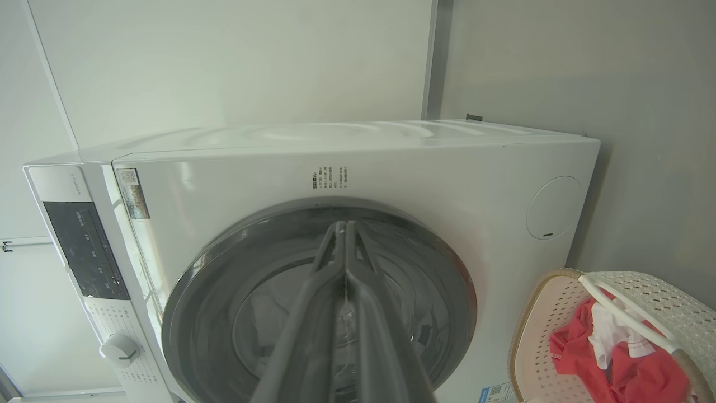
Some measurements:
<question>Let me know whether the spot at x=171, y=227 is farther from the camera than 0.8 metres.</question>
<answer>No</answer>
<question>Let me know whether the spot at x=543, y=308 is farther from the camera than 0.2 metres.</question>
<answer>Yes</answer>
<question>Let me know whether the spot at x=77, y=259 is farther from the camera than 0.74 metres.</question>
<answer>No</answer>
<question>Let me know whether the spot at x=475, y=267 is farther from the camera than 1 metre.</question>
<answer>No</answer>
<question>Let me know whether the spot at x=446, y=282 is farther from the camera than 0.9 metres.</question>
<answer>No</answer>
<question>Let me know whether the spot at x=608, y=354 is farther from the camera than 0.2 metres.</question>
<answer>Yes</answer>
